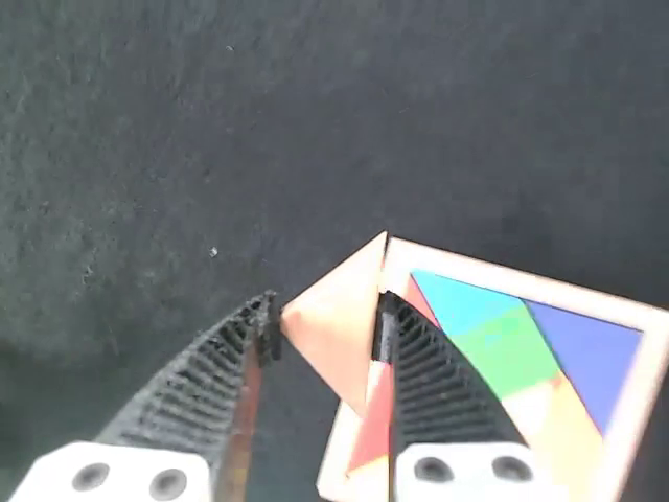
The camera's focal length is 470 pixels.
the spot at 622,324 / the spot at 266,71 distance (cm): 19
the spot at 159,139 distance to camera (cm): 23
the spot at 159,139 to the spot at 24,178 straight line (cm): 7
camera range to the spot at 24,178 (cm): 24
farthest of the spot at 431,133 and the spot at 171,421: spot at 431,133
